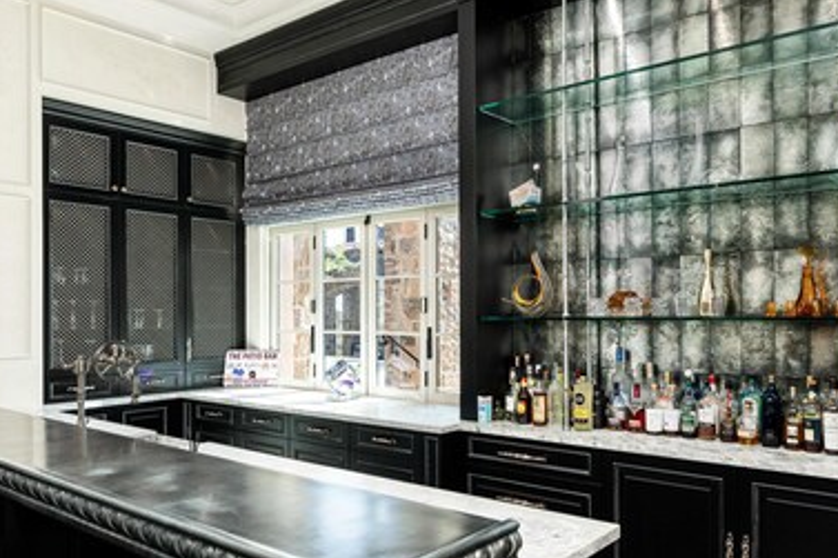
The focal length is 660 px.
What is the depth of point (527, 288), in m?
3.65
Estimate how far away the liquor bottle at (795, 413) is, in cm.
281.8
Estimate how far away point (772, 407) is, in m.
2.90
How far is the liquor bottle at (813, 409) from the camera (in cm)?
278.3
